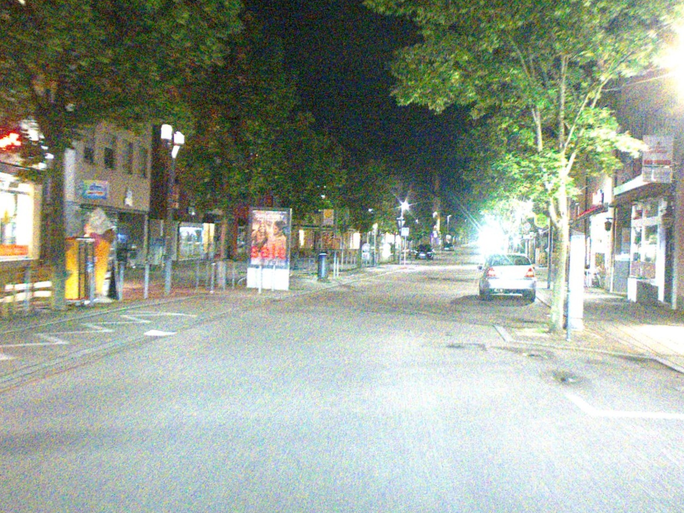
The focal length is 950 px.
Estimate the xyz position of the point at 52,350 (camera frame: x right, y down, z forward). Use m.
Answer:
(-3.94, 1.22, 13.05)

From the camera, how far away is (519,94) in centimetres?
1729

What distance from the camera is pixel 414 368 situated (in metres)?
12.2

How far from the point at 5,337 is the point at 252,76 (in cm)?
1719

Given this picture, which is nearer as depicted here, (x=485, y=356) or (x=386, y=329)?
(x=485, y=356)

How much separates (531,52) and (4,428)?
42.0 ft

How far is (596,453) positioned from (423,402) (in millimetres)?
2515

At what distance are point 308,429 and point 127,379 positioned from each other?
3.30 metres

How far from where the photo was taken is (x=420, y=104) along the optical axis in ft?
55.1

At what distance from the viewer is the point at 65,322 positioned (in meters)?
16.9

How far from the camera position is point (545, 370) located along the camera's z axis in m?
12.5

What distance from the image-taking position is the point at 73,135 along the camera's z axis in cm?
1777

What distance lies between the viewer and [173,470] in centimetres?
651

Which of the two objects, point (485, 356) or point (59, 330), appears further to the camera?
point (59, 330)

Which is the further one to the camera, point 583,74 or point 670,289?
point 670,289

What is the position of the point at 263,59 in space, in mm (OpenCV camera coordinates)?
(-2503, -6004, 30237)

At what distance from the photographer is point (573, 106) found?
63.8 feet

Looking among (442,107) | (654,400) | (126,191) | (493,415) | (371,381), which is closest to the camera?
(493,415)

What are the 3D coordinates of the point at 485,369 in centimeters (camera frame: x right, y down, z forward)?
(190, 143, 1255)

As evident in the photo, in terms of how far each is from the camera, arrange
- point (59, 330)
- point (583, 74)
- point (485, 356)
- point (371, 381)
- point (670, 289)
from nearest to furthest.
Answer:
point (371, 381), point (485, 356), point (59, 330), point (583, 74), point (670, 289)

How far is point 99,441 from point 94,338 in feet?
24.7

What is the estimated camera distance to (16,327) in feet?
51.6

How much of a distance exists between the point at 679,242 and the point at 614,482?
2120 centimetres
